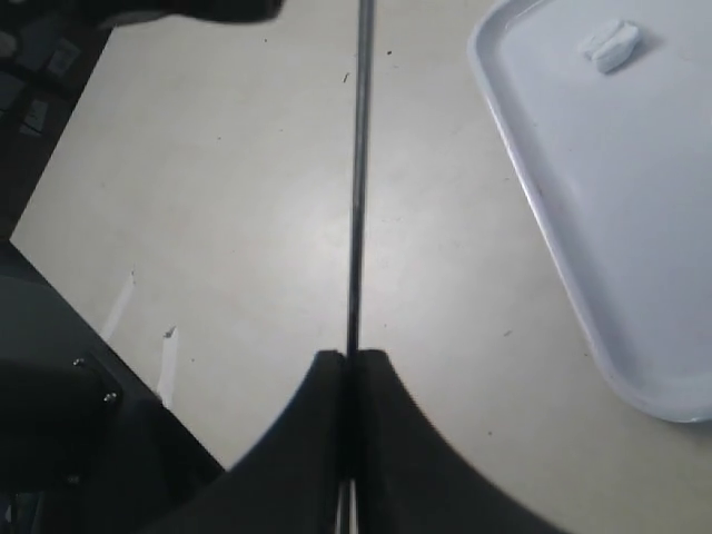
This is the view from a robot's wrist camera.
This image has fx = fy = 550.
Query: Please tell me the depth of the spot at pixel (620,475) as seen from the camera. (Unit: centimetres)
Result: 23.1 cm
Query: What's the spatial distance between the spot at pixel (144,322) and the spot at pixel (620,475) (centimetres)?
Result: 40.0 cm
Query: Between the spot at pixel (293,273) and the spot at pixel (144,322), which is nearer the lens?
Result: the spot at pixel (293,273)
